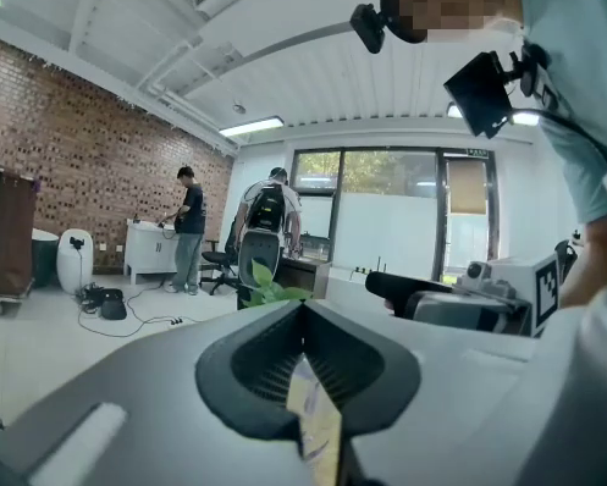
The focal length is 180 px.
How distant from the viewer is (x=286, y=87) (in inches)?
79.22

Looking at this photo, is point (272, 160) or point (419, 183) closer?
point (419, 183)

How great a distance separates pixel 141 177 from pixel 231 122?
1.96 meters

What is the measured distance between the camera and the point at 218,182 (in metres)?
3.60

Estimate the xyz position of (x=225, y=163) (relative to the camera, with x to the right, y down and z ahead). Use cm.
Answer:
(-174.3, -172.2, 365.5)

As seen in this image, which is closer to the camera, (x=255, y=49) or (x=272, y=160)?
(x=255, y=49)

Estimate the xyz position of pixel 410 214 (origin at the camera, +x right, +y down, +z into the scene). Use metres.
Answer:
(1.713, -0.420, 2.665)

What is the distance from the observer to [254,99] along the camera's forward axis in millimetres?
2324

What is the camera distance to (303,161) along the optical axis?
3.42m

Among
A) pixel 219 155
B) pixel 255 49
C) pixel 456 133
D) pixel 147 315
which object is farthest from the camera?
pixel 219 155

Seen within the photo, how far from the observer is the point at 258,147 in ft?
11.82

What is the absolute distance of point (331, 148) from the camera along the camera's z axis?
3177 mm

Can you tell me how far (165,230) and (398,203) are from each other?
363.1 centimetres

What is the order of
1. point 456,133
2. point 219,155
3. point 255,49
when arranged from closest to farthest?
1. point 255,49
2. point 456,133
3. point 219,155

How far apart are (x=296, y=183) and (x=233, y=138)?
169.7cm

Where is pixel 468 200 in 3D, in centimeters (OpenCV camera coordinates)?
(258.6, -57.3, 225.8)

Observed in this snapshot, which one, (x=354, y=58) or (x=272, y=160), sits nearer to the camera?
(x=354, y=58)

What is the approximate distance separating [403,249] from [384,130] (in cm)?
192.3

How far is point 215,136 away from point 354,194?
117.41 inches

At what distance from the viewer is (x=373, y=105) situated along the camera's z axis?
212.5 centimetres

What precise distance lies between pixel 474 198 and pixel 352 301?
2478 millimetres

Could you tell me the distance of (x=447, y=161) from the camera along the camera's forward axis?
2347 millimetres

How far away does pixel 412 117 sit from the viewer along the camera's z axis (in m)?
2.15
